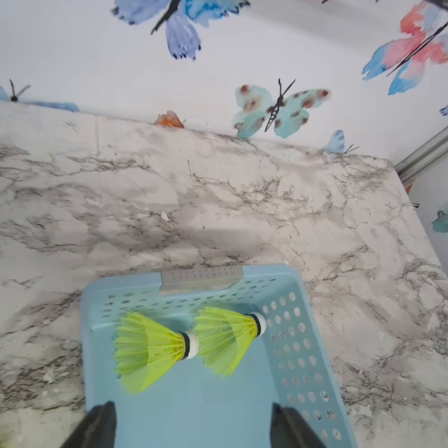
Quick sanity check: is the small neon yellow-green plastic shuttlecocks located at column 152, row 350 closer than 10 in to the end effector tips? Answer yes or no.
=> Yes.
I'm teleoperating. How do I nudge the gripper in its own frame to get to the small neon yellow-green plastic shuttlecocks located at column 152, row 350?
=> Left: 1.2 in, then down: 3.8 in, then forward: 4.9 in.
